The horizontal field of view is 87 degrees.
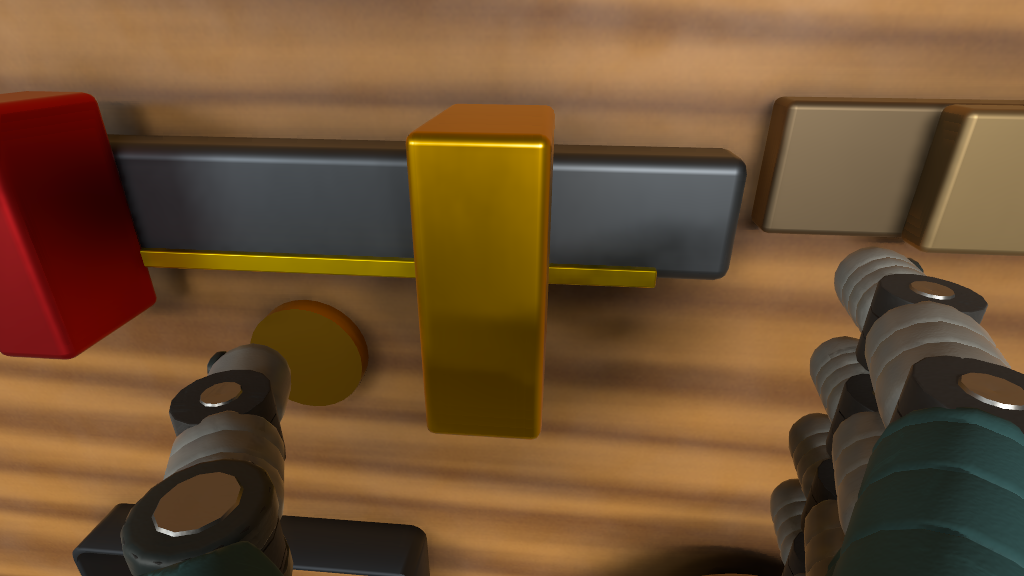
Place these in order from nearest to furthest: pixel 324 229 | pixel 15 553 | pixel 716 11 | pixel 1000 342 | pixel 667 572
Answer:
pixel 716 11
pixel 324 229
pixel 1000 342
pixel 667 572
pixel 15 553

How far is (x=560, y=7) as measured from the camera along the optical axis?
20.1 centimetres

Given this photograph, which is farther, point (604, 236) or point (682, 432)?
point (682, 432)

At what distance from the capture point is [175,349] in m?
0.28

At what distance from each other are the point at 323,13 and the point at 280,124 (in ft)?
0.16

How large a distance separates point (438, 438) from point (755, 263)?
182 millimetres

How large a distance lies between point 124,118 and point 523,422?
8.52 inches

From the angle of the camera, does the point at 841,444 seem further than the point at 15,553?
No

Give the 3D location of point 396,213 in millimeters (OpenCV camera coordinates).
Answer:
(-46, -30, 216)

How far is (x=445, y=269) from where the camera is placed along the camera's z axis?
0.459ft

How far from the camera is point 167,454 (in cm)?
31.6

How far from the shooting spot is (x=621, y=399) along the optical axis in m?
0.27

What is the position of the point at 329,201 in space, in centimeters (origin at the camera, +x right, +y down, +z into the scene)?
(-7.3, -3.5, 21.7)

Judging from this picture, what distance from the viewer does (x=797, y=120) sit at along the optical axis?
0.636 feet

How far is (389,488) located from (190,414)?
217 millimetres

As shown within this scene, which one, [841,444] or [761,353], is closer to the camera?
[841,444]

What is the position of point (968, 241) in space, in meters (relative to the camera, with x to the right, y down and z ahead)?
(0.161, -0.016, 0.191)

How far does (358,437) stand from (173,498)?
0.699 feet

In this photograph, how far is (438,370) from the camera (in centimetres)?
15.4

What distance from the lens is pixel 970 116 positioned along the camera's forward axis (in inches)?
6.89

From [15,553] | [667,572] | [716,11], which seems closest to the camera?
[716,11]

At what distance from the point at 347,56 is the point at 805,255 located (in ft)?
0.68

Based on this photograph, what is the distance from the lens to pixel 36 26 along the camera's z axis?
0.721 feet
